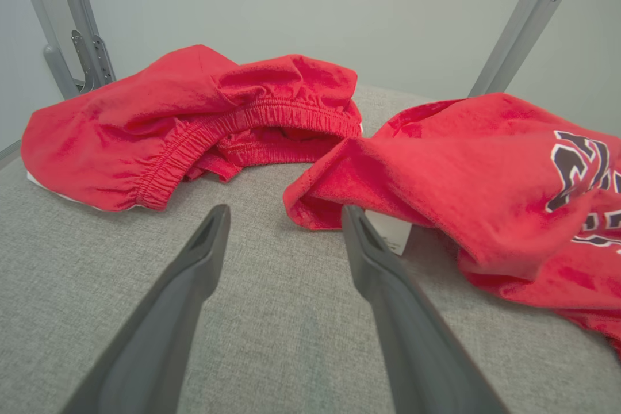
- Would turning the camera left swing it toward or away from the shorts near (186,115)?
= toward
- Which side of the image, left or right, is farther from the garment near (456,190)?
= left
